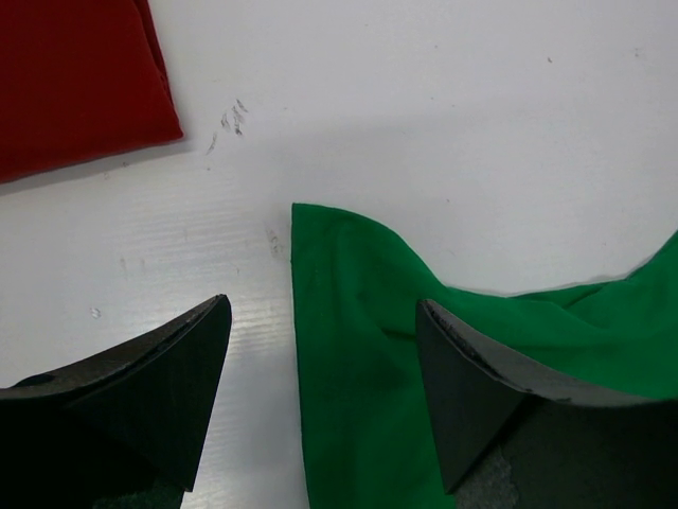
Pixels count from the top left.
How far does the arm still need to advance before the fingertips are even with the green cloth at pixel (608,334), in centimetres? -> 4.8
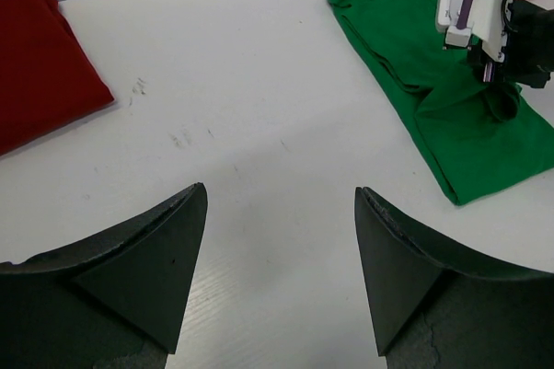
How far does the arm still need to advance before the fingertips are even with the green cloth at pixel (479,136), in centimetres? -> 23.3
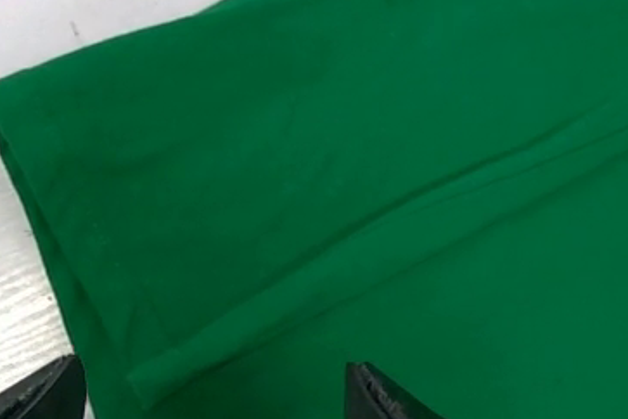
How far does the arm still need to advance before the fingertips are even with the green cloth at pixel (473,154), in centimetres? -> 14.5
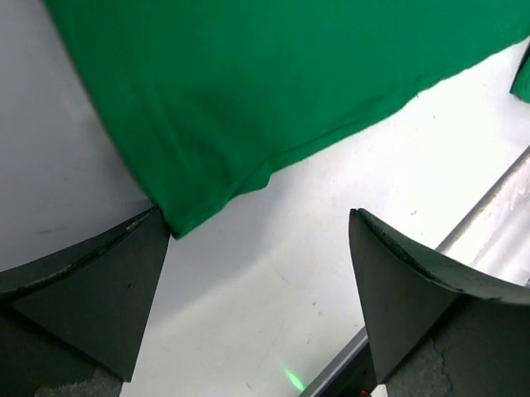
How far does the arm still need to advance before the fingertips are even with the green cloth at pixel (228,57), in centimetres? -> 4.2
